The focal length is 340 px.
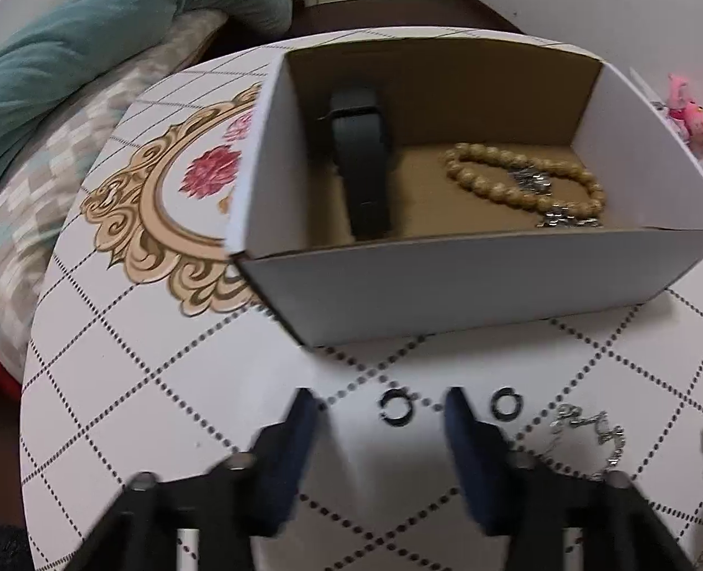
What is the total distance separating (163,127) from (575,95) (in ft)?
1.027

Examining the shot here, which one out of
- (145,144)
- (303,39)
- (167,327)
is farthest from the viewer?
(303,39)

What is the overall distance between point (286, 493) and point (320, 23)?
1.904m

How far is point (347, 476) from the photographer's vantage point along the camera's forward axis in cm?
11.4

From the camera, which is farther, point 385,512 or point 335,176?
point 335,176

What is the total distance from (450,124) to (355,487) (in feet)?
0.613

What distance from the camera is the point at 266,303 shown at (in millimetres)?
99

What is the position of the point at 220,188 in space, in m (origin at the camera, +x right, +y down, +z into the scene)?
(-0.081, -0.060, 0.192)

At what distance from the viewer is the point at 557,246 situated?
78 mm

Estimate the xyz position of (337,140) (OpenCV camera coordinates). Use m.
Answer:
(-0.006, -0.059, 0.128)

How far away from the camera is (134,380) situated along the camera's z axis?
0.141 meters

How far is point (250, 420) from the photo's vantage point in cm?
12.8

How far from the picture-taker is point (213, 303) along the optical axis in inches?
6.12

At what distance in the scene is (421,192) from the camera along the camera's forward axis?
16.9 cm

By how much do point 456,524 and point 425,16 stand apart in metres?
1.945

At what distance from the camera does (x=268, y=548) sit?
0.102 m

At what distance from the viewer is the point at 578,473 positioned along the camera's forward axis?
0.328ft

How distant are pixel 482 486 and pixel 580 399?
0.258 ft

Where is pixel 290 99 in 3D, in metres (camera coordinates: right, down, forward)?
(-0.029, -0.086, 0.139)

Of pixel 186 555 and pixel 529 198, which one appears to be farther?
pixel 529 198

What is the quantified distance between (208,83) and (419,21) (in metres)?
1.573

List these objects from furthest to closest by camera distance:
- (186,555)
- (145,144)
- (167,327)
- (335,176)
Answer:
(145,144) → (335,176) → (167,327) → (186,555)

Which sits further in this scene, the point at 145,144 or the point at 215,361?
the point at 145,144
